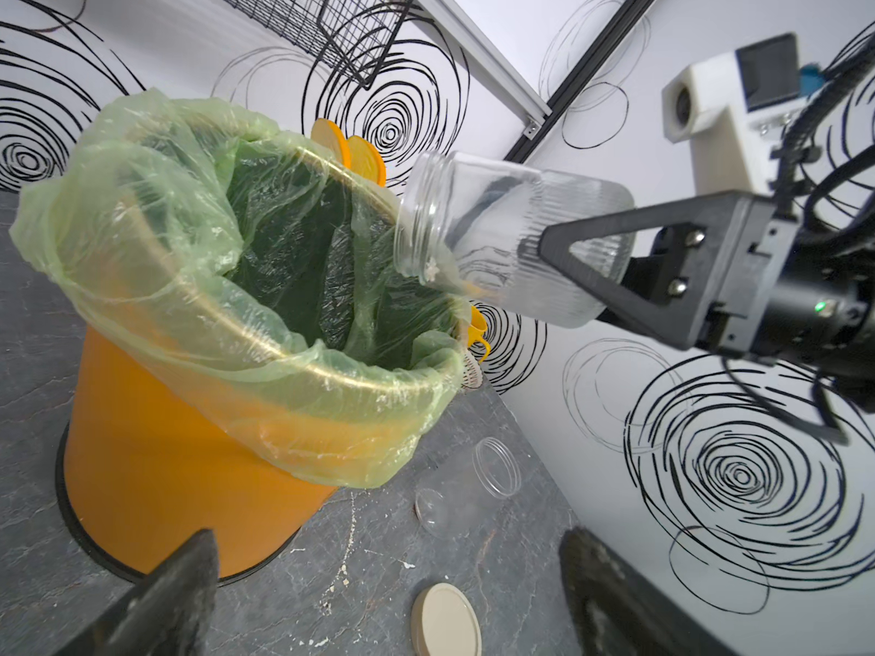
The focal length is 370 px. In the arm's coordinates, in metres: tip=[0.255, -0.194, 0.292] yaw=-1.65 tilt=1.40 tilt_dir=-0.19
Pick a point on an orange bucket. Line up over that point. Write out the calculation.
Orange bucket: pixel (163, 443)
Going straight down, the gripper lands: below the picture
Error right in the picture: about -0.062 m
Error up in the picture: about 0.078 m
Picture right, in the arm's axes = (cos(yaw), sin(yaw)) = (cos(-1.65), sin(-1.65)) = (-0.079, -0.997)
Picture up, in the arm's axes = (-sin(yaw), cos(yaw)) = (0.997, -0.079)
Move = error right * picture right + error up * picture up = -0.062 * (-0.079, -0.997) + 0.078 * (0.997, -0.079) = (0.083, 0.056) m
Target = tip + move = (0.255, -0.194) + (0.083, 0.056) = (0.338, -0.138) m
Length of the move = sqrt(0.083^2 + 0.056^2) = 0.100 m
Lined up to begin with (within 0.02 m)? 0.100 >= 0.02, so no
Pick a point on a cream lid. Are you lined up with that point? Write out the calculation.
Cream lid: pixel (447, 623)
Going straight down, the gripper lands: below the picture
Error right in the picture: about 0.255 m
Error up in the picture: about 0.078 m
Picture right, in the arm's axes = (cos(yaw), sin(yaw)) = (cos(-1.65), sin(-1.65)) = (-0.079, -0.997)
Picture up, in the arm's axes = (-sin(yaw), cos(yaw)) = (0.997, -0.079)
Move = error right * picture right + error up * picture up = 0.255 * (-0.079, -0.997) + 0.078 * (0.997, -0.079) = (0.058, -0.260) m
Target = tip + move = (0.255, -0.194) + (0.058, -0.260) = (0.313, -0.454) m
Length of the move = sqrt(0.058^2 + (-0.260)^2) = 0.266 m
Lined up (within 0.02 m)? 0.266 >= 0.02, so no
